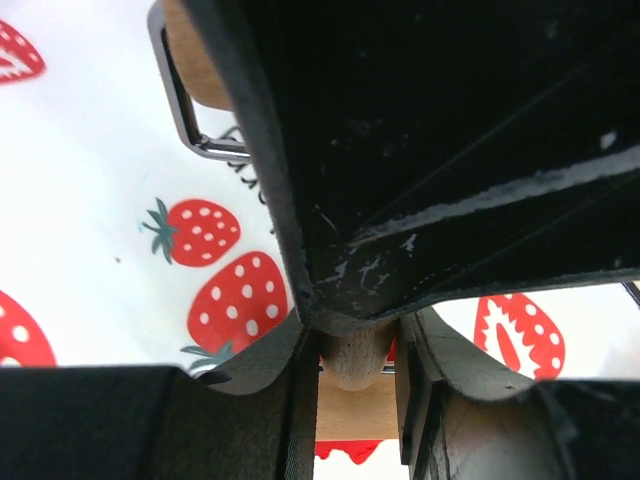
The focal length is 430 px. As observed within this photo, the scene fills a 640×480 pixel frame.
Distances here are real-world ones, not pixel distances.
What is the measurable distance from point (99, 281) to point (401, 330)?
16.3cm

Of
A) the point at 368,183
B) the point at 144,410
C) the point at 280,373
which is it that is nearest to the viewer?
the point at 144,410

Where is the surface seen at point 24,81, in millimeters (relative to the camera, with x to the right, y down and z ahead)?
(-137, -74, 215)

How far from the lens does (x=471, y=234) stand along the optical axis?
2.45 inches

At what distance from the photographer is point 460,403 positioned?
58mm

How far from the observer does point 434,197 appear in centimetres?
5.5

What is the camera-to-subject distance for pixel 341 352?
4.45 inches

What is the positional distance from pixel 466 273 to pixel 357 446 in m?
0.172

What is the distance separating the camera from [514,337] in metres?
0.204

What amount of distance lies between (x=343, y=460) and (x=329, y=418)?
7.4 cm

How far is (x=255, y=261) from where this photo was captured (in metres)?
0.212

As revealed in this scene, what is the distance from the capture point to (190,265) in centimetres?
21.4

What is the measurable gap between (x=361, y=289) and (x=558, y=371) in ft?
0.594

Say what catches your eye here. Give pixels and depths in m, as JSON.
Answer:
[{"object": "barrel", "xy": [360, 413], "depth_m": 0.151}, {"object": "roller", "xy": [355, 359], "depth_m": 0.113}]

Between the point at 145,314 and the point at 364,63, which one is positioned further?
the point at 145,314

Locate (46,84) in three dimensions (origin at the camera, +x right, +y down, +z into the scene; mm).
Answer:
(-127, -73, 214)

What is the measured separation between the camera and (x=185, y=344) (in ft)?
0.705

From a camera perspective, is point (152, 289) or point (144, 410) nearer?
point (144, 410)
